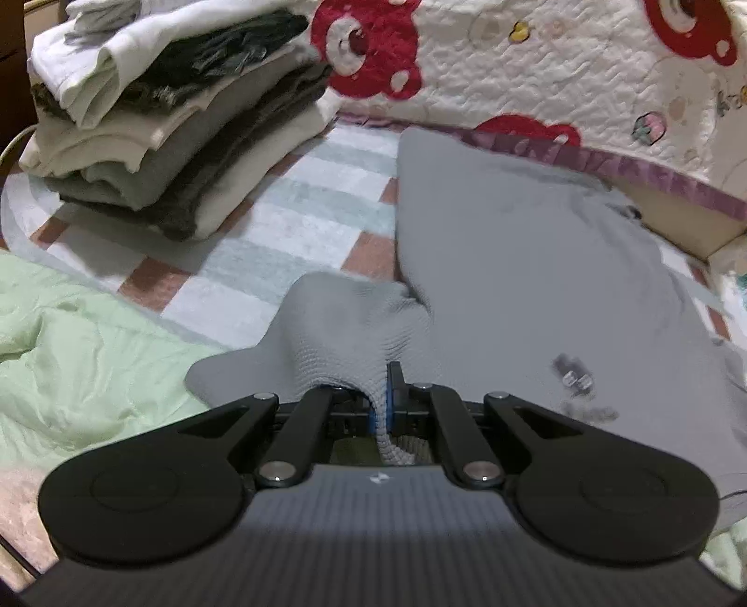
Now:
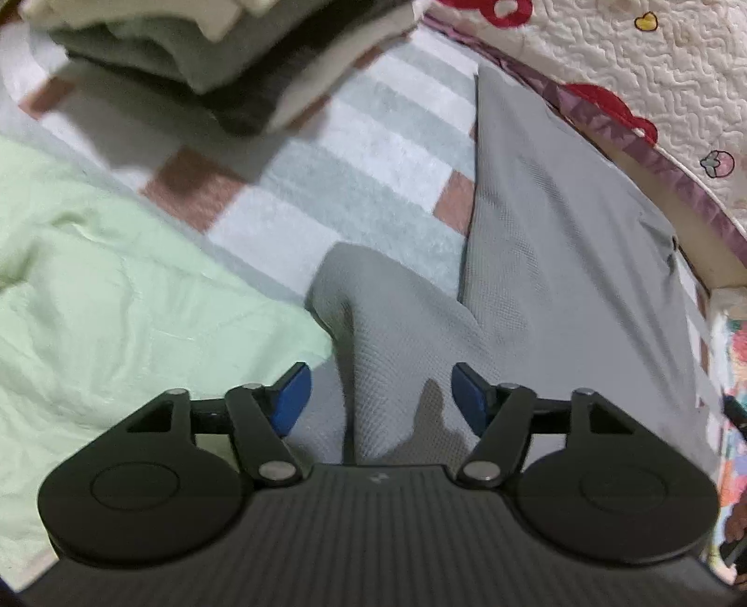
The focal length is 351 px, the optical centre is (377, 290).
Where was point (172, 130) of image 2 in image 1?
[138, 246]
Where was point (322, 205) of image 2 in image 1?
[245, 280]
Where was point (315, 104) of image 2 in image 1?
[238, 209]
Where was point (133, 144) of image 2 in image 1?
[111, 259]
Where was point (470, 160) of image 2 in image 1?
[379, 220]
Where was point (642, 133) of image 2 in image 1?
[564, 139]
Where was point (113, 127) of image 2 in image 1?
[97, 248]
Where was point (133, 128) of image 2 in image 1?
[111, 248]
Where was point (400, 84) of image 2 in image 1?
[314, 177]
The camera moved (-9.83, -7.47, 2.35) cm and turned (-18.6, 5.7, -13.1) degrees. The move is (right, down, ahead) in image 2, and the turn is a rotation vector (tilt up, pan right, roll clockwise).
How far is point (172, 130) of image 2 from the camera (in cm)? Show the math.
Same point in image 1: (138, 246)
Lens distortion: too large to triangulate
Estimated depth ~ 23.2 cm
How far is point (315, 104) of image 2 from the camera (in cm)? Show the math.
Same point in image 1: (238, 209)
Lens distortion: too large to triangulate
Estimated depth ~ 29.4 cm
